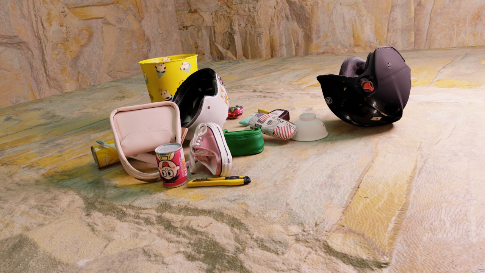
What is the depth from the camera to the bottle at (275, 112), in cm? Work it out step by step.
Opposite edges: (239, 122), (289, 114)
Real size across the line of sight ≈ 17.2 cm
Apparent size = √((289 - 239)² + (122 - 114)²) = 51 px
Focal length ≈ 350 px
Distance from the camera = focal length × real size / apparent size = 350 × 17.2 / 51 = 118.0 cm
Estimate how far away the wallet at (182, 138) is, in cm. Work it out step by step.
Opposite edges: (150, 153), (185, 127)
Real size across the line of sight ≈ 12.9 cm
Apparent size = √((185 - 150)² + (153 - 127)²) = 44 px
Distance from the camera = focal length × real size / apparent size = 350 × 12.9 / 44 = 102.6 cm
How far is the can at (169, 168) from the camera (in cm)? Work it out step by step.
Opposite edges: (167, 143), (176, 187)
Real size across the line of sight ≈ 10.9 cm
Apparent size = √((176 - 167)² + (187 - 143)²) = 45 px
Distance from the camera = focal length × real size / apparent size = 350 × 10.9 / 45 = 84.8 cm
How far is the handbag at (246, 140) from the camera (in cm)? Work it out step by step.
Opposite edges: (226, 142), (263, 141)
Real size across the line of sight ≈ 10.9 cm
Apparent size = √((263 - 226)² + (142 - 141)²) = 37 px
Distance from the camera = focal length × real size / apparent size = 350 × 10.9 / 37 = 103.1 cm
